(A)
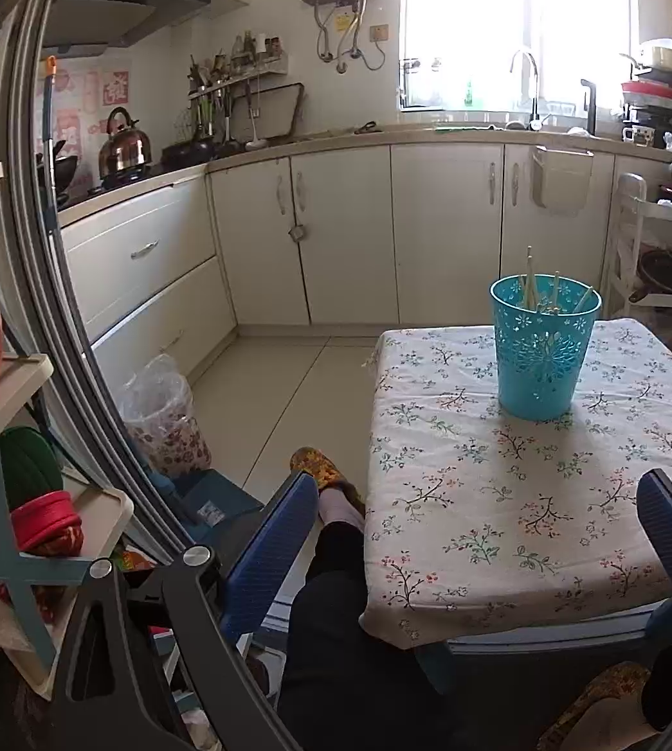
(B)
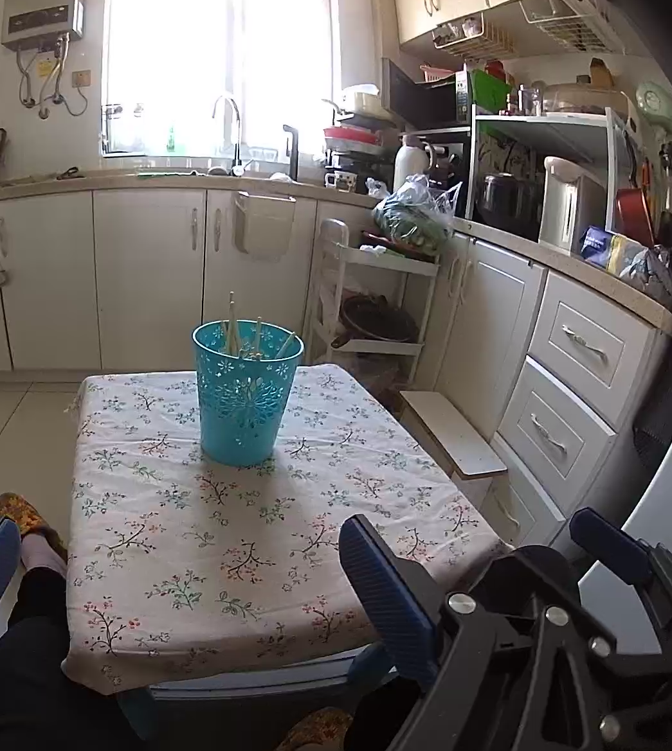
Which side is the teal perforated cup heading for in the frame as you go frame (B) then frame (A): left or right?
Right
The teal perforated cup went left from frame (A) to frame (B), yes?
Yes
